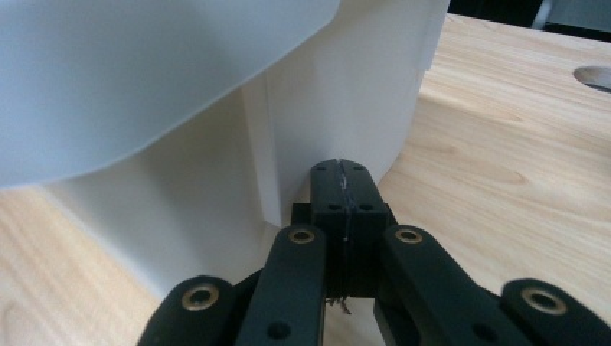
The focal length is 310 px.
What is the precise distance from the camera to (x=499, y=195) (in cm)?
17.7

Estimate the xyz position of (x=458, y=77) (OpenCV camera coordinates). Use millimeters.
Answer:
(135, -84, 273)

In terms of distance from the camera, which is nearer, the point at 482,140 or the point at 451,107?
the point at 482,140

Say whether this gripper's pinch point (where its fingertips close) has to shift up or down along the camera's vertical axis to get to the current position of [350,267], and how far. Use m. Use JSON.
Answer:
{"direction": "down", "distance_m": 0.018}

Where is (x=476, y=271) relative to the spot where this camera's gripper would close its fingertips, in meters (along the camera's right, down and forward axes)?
(0.071, 0.039, 0.032)

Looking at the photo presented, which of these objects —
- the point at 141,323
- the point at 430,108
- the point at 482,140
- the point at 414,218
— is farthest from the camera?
the point at 430,108

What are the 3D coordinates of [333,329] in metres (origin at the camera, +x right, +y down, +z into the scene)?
(0.012, 0.064, 0.128)

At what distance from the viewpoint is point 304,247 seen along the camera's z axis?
6.8 cm

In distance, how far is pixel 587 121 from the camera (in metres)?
0.22

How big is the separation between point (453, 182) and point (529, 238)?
0.05 meters

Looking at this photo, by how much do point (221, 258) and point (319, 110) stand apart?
5.1 centimetres

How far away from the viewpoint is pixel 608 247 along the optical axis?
15.1 cm

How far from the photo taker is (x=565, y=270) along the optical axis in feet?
0.47

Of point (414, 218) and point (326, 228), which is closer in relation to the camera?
point (326, 228)

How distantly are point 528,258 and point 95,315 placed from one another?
199 mm

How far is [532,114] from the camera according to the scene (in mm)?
230

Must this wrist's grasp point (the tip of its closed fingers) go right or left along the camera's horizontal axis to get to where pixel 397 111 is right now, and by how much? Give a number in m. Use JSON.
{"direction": "right", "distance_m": 0.037}

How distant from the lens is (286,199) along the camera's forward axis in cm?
9.4

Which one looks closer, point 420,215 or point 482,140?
point 420,215

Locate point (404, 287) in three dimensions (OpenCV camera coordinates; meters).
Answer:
(0.020, 0.023, 0.062)

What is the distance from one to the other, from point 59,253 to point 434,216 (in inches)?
7.71

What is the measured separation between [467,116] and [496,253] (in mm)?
117

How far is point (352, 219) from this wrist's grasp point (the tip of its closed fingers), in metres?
0.04

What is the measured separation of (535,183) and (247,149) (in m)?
0.18

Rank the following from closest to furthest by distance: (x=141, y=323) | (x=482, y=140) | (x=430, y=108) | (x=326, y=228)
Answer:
(x=326, y=228) < (x=141, y=323) < (x=482, y=140) < (x=430, y=108)

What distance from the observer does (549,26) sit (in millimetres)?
1293

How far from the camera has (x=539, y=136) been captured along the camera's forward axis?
212 millimetres
